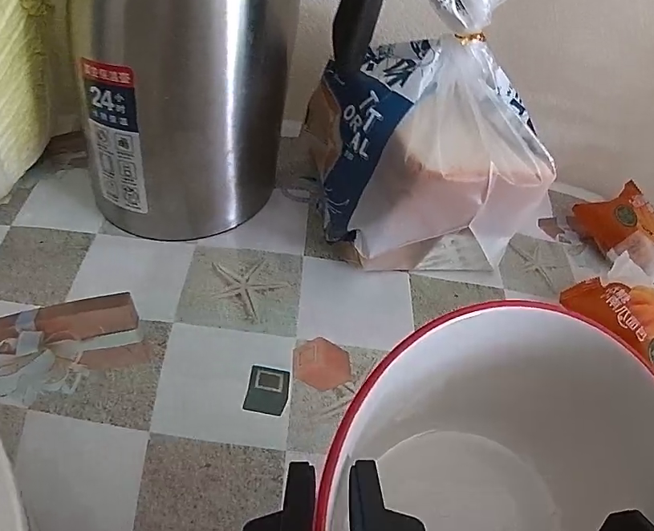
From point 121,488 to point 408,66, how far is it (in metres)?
0.25

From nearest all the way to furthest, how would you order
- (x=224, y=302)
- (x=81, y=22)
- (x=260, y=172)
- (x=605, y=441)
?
1. (x=605, y=441)
2. (x=81, y=22)
3. (x=224, y=302)
4. (x=260, y=172)

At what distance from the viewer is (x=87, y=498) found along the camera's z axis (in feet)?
0.61

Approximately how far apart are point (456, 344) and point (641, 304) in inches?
8.97

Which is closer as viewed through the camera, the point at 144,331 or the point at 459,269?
the point at 144,331

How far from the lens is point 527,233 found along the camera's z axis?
36.1cm

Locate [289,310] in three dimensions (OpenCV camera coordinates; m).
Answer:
(-0.021, 0.025, 0.272)

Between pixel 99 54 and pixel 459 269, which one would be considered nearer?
pixel 99 54

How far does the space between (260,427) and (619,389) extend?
0.532 feet

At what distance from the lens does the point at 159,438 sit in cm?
21.3

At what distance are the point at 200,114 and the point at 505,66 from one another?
0.24 metres

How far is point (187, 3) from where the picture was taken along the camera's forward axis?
0.20 meters

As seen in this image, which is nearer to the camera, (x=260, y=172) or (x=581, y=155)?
(x=260, y=172)

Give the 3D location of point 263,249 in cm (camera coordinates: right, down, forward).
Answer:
(-3.9, -1.0, 30.0)

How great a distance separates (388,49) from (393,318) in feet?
0.50

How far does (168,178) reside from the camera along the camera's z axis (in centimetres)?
26.0

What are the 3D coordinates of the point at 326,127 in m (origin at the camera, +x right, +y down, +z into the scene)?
(0.000, -0.082, 0.282)

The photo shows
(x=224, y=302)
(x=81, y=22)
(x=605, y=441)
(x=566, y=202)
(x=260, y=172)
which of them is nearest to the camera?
(x=605, y=441)

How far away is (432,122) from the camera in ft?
0.74

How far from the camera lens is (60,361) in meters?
0.23

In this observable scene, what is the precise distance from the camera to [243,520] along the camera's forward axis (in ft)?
0.64

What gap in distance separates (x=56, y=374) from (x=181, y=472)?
8.5cm

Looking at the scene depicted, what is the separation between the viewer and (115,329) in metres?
0.25
